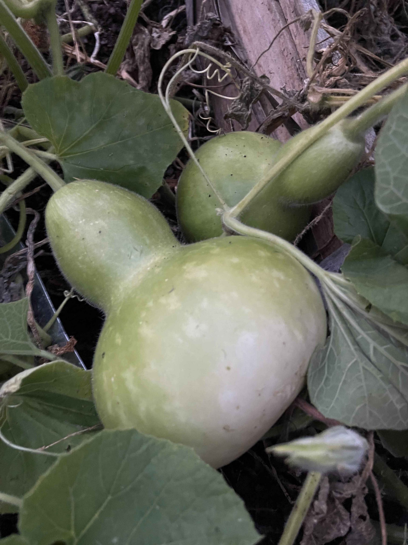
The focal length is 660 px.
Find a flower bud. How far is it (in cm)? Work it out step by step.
Position in the image: (326, 452)
Opposite edges: (266, 451), (367, 448)
Size in the image = sqrt((367 - 266)^2 + (451 - 448)^2) = 101 px
Actual size: about 6.4 cm
Distance = focal length * actual size / size in the image = 660 * 6.4 / 101 = 41.8 cm
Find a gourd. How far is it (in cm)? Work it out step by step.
Position in the image: (185, 322)
Opposite edges: (54, 193), (281, 413)
Size in the image = sqrt((281 - 54)^2 + (413 - 193)^2) = 316 px
Actual size: about 23.4 cm
Distance = focal length * actual size / size in the image = 660 * 23.4 / 316 = 48.9 cm
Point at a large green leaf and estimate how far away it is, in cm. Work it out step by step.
Position in the image: (105, 129)
Opposite edges: (24, 95), (174, 158)
Size in the image = sqrt((174 - 24)^2 + (158 - 95)^2) = 163 px
Actual size: about 15.2 cm
Distance = focal length * actual size / size in the image = 660 * 15.2 / 163 = 61.5 cm
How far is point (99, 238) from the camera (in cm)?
55.7
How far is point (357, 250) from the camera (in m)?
0.52
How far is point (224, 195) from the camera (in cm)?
63.0
